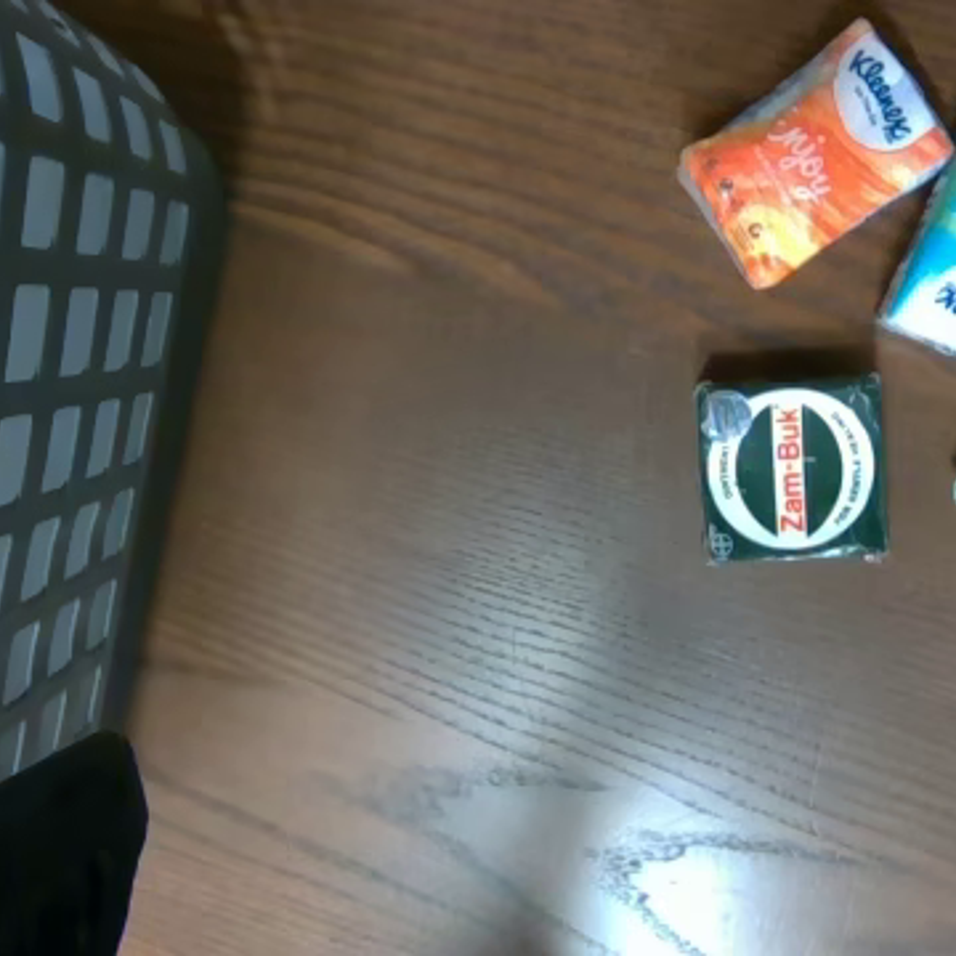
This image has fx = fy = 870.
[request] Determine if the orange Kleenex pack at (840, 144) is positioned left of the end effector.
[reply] no
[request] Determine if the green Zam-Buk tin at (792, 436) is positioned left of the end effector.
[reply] no
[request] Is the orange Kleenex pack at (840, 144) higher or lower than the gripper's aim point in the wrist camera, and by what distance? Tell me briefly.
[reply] 4.8 centimeters up.
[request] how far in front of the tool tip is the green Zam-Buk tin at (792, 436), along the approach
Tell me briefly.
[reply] About 19.9 centimeters, forward only.
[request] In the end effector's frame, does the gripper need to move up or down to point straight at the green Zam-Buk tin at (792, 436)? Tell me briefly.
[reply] It's down.
